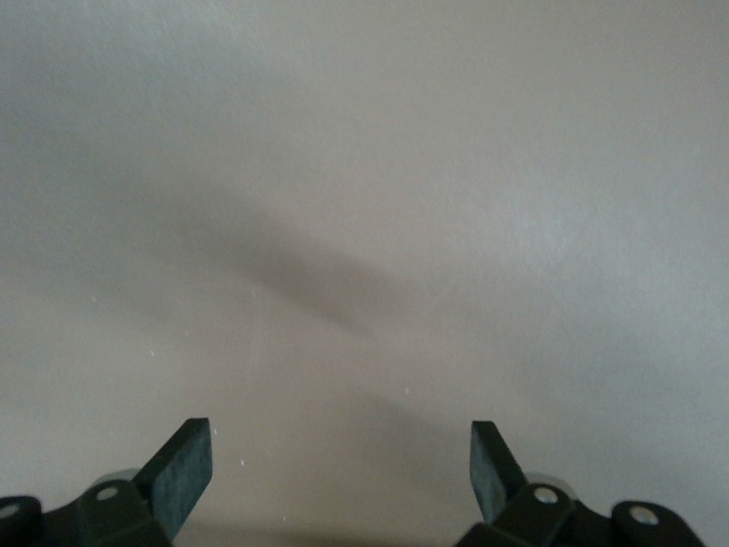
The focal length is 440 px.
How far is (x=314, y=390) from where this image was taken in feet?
0.831

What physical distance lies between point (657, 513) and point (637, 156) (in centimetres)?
18.4

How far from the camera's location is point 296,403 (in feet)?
0.838

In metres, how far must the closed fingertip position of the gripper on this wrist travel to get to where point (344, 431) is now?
0.100

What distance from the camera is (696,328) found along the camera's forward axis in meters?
0.244

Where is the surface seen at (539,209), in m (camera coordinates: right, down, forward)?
(0.088, -0.036, 0.227)

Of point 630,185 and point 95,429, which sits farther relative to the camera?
point 95,429

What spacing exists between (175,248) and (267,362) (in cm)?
7.9

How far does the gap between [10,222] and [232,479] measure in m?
0.189

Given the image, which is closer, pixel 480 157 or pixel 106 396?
pixel 480 157

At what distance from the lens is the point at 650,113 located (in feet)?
0.707

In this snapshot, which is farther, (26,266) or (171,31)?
(26,266)

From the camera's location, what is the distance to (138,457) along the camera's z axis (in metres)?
0.265

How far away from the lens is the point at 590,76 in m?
0.211

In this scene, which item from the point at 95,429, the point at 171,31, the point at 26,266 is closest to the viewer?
the point at 171,31

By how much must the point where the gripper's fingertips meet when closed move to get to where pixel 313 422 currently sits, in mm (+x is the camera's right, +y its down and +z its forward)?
(-22, 22, 94)

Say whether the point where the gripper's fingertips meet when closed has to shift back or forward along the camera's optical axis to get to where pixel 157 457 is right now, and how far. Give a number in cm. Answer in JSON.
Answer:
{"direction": "back", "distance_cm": 4.2}

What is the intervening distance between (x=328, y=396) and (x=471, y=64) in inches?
7.48

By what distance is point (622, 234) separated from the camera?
0.231 m

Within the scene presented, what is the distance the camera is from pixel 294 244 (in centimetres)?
23.2

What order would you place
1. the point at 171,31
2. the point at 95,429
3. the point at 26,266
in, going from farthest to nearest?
the point at 95,429
the point at 26,266
the point at 171,31

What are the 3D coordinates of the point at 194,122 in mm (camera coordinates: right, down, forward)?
(-86, -77, 217)

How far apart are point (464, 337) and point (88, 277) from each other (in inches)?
8.16

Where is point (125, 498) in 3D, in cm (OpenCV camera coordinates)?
(-5.7, 5.2, 10.3)

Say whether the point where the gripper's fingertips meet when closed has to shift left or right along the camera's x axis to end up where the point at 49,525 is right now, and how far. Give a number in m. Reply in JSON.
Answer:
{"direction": "left", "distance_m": 0.062}

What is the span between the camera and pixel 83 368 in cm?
25.0

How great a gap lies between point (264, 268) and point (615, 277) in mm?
188
